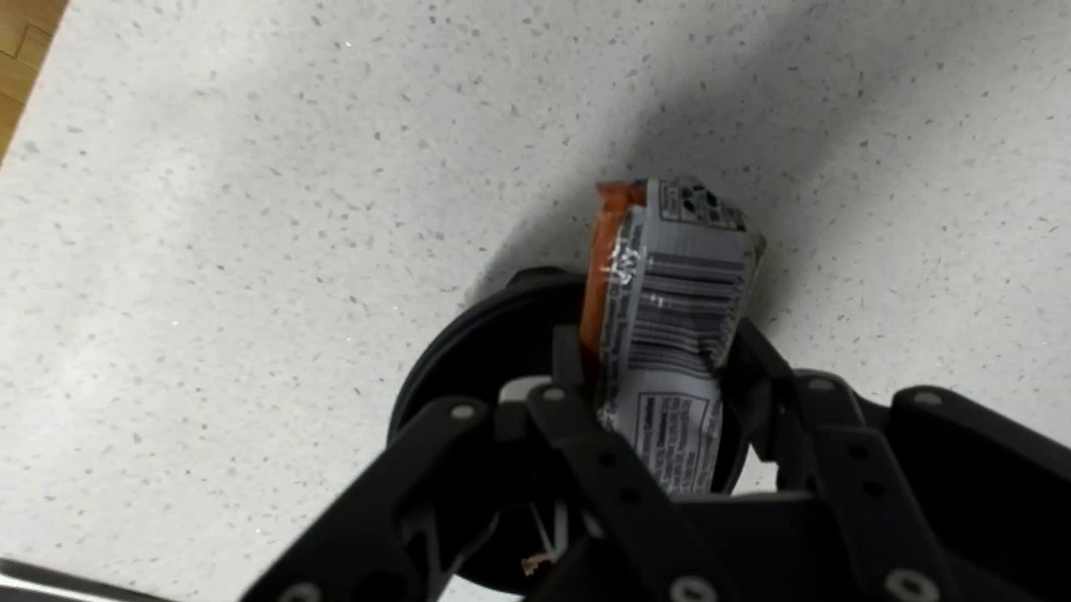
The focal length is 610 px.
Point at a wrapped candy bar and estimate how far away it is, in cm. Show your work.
Position in the image: (673, 310)
Opposite edges: (582, 320), (730, 345)
Apparent size = √((730 − 582)² + (345 − 320)²) = 150 px
True size ≈ 3.7 cm
Distance from the camera = focal length × true size ÷ apparent size = 610 × 3.7 ÷ 150 = 15.0 cm
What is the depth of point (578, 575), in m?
0.08
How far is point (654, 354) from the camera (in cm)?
15.1
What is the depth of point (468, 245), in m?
0.23
